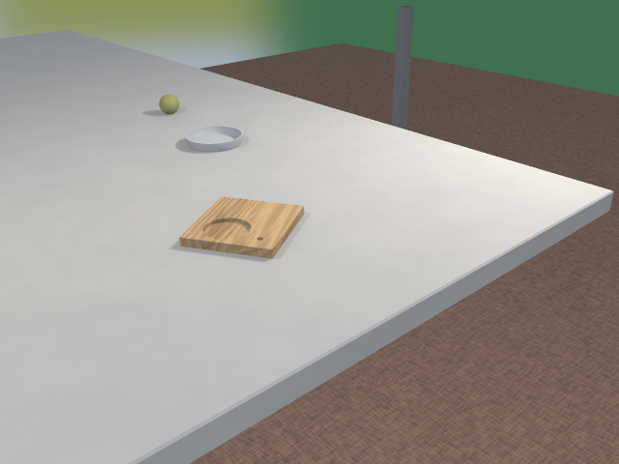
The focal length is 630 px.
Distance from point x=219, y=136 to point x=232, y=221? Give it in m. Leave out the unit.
0.32

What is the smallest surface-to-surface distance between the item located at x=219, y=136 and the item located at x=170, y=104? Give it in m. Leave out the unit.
0.13

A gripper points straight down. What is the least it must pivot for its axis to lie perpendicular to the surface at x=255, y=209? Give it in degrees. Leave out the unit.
0

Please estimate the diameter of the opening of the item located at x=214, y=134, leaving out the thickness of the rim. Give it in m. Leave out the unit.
0.08

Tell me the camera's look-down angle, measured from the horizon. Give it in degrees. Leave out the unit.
27

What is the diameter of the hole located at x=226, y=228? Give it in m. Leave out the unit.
0.05

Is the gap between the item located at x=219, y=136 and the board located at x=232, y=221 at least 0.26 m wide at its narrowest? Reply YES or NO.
NO

